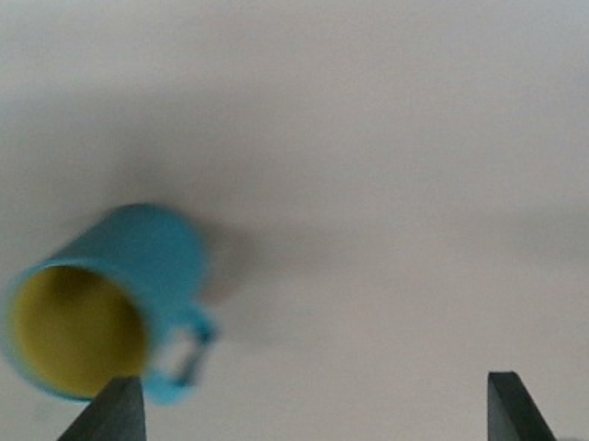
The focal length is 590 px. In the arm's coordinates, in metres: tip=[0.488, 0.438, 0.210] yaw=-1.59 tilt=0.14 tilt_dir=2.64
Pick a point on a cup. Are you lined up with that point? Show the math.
Cup: pixel (129, 316)
Going straight down, the gripper lands at: (355, 190)
Gap right in the image ≈ -0.133 m
Gap up in the image ≈ -0.066 m
Image right, in the arm's axes = (cos(yaw), sin(yaw)) = (cos(-1.59), sin(-1.59)) = (-0.019, -1.000)
Image up, in the arm's axes = (-sin(yaw), cos(yaw)) = (1.000, -0.019)
Move = gap right · image right + gap up · image up = -0.133 · (-0.019, -1.000) + (-0.066) · (1.000, -0.019) = (-0.063, 0.134) m
New position = tip + move = (0.488, 0.438) + (-0.063, 0.134) = (0.425, 0.572) m
Length of the move = √((-0.063)² + 0.134²) = 0.148 m
Lined up (within 0.02 m)? 0.148 ≥ 0.02, so no
